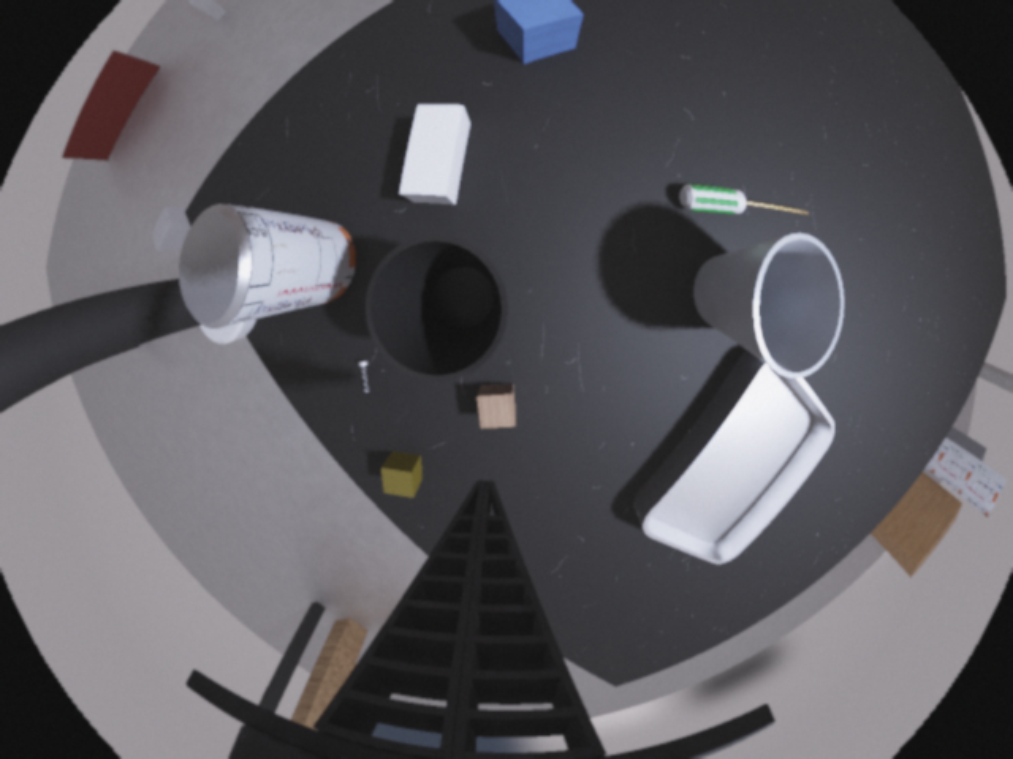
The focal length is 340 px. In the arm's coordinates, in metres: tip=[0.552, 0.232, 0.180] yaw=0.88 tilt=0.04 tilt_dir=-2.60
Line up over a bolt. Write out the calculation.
Bolt: pixel (364, 375)
Where the gripper would land: (501, 396)
Error right in the picture ≈ -0.111 m
Error up in the picture ≈ 0.008 m
Picture right, in the arm's axes = (cos(yaw), sin(yaw)) = (cos(0.88), sin(0.88)) = (0.637, 0.771)
Picture up, in the arm's axes = (-sin(yaw), cos(yaw)) = (-0.771, 0.637)
Move = error right × picture right + error up × picture up = -0.111 × (0.637, 0.771) + 0.008 × (-0.771, 0.637) = (-0.077, -0.080) m
Goal = tip + move = (0.552, 0.232) + (-0.077, -0.080) = (0.475, 0.152) m
Length of the move = √((-0.077)² + (-0.080)²) = 0.111 m
Lined up before moving (within 0.02 m)? 0.111 ≥ 0.02, so no
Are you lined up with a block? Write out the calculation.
Block: pixel (496, 405)
Where the gripper would land: (501, 396)
Error right in the picture ≈ -0.003 m
Error up in the picture ≈ -0.007 m
Picture right, in the arm's axes = (cos(yaw), sin(yaw)) = (cos(0.88), sin(0.88)) = (0.637, 0.771)
Picture up, in the arm's axes = (-sin(yaw), cos(yaw)) = (-0.771, 0.637)
Move = error right × picture right + error up × picture up = -0.003 × (0.637, 0.771) + (-0.007) × (-0.771, 0.637) = (0.003, -0.007) m
Goal = tip + move = (0.552, 0.232) + (0.003, -0.007) = (0.555, 0.225) m
Length of the move = √(0.003² + (-0.007)²) = 0.008 m
Lined up (within 0.02 m)? 0.008 < 0.02, so yes
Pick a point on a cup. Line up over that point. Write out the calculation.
Cup: pixel (784, 301)
Where the gripper would land: (501, 396)
Error right in the picture ≈ 0.210 m
Error up in the picture ≈ 0.079 m
Picture right, in the arm's axes = (cos(yaw), sin(yaw)) = (cos(0.88), sin(0.88)) = (0.637, 0.771)
Picture up, in the arm's axes = (-sin(yaw), cos(yaw)) = (-0.771, 0.637)
Move = error right × picture right + error up × picture up = 0.210 × (0.637, 0.771) + 0.079 × (-0.771, 0.637) = (0.073, 0.212) m
Goal = tip + move = (0.552, 0.232) + (0.073, 0.212) = (0.625, 0.444) m
Length of the move = √(0.073² + 0.212²) = 0.224 m
Lined up before moving (within 0.02 m)? 0.224 ≥ 0.02, so no
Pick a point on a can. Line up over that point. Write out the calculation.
Can: pixel (260, 264)
Where the gripper would land: (501, 396)
Error right in the picture ≈ -0.111 m
Error up in the picture ≈ 0.098 m
Picture right, in the arm's axes = (cos(yaw), sin(yaw)) = (cos(0.88), sin(0.88)) = (0.637, 0.771)
Picture up, in the arm's axes = (-sin(yaw), cos(yaw)) = (-0.771, 0.637)
Move = error right × picture right + error up × picture up = -0.111 × (0.637, 0.771) + 0.098 × (-0.771, 0.637) = (-0.146, -0.023) m
Goal = tip + move = (0.552, 0.232) + (-0.146, -0.023) = (0.406, 0.209) m
Length of the move = √((-0.146)² + (-0.023)²) = 0.148 m
Lined up before moving (within 0.02 m)? 0.148 ≥ 0.02, so no
